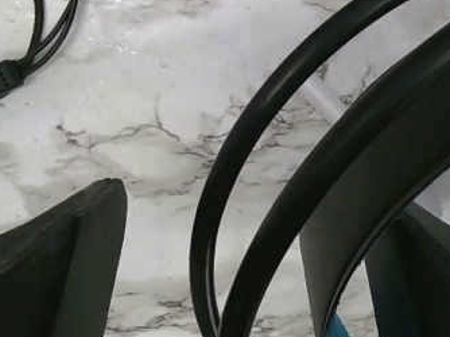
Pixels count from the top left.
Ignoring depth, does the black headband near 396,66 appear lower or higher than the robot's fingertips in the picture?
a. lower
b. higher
b. higher
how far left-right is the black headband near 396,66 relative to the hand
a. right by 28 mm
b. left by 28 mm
a. right by 28 mm
